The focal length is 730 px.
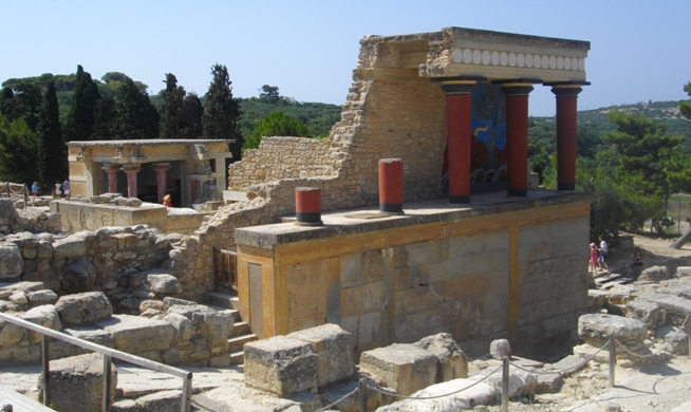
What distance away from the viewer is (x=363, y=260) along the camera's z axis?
1059cm

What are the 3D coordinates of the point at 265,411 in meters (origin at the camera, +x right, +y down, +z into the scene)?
(-0.71, 1.82, 6.52)

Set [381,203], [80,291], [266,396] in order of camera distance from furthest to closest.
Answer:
[381,203] > [80,291] > [266,396]

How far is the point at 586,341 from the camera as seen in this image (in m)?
9.68

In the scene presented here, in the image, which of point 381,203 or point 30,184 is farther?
point 30,184

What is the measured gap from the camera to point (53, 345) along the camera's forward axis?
714 centimetres

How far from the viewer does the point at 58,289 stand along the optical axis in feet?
31.2

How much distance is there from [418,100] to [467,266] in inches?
134

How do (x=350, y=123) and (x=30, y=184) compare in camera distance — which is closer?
(x=350, y=123)

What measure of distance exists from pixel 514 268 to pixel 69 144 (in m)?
16.3

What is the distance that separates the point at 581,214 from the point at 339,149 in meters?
5.40

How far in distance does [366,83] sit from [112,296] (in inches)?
225

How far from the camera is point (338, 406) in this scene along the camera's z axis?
706cm

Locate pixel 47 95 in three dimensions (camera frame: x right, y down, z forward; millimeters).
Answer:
(-13371, -4946, 32906)

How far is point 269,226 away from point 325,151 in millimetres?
3943

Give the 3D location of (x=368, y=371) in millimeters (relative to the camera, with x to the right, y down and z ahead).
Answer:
(249, 1813, 8055)

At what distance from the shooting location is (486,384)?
7.86 metres

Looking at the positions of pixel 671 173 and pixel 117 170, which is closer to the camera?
pixel 117 170

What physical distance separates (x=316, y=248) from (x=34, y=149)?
93.9 ft

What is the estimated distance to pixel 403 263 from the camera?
1116 centimetres

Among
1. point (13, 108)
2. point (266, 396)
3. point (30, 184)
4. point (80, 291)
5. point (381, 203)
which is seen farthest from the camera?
point (13, 108)

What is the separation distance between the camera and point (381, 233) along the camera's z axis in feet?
35.4

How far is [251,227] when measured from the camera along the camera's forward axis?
1008cm
